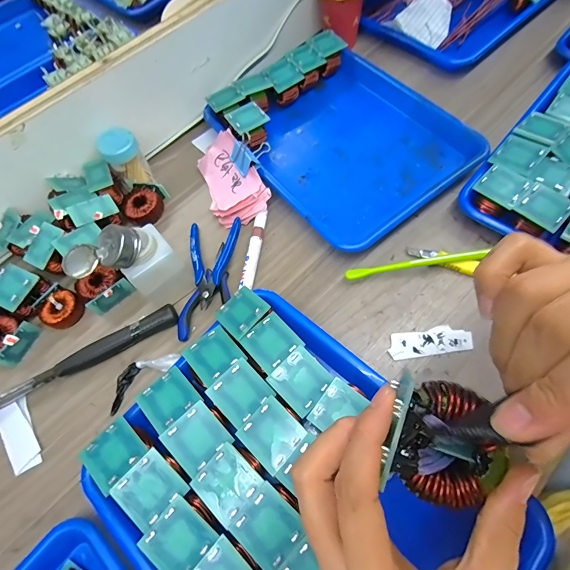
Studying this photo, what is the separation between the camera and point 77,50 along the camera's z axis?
0.598 metres

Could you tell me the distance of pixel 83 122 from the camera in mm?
436

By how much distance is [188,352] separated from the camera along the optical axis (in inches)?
13.08

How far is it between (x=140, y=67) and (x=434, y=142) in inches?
15.53

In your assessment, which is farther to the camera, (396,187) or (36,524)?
(396,187)

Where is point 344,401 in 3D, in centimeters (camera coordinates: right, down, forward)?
(5.1, 10.0, 30.3)

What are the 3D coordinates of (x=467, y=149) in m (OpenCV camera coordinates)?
(0.238, -0.177, 0.459)

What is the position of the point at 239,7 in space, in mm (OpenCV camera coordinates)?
(-63, -383, 486)

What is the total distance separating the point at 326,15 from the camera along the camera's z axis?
558 millimetres

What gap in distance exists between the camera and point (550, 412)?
0.352ft

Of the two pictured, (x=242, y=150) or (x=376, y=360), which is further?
(x=242, y=150)

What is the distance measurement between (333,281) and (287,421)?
0.559 feet

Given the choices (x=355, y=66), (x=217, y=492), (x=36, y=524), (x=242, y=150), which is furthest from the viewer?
(x=355, y=66)

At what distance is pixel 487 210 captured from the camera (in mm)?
396

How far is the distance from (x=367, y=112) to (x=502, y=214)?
0.854ft

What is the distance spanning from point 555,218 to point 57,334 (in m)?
0.564

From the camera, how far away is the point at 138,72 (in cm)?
44.3

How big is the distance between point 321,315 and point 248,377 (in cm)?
11.5

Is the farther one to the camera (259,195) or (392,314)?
(259,195)

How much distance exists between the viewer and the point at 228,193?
45.9cm

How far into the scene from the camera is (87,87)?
416 millimetres

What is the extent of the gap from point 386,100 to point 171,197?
0.347m

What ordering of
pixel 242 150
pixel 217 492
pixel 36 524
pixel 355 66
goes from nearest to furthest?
pixel 217 492
pixel 36 524
pixel 242 150
pixel 355 66
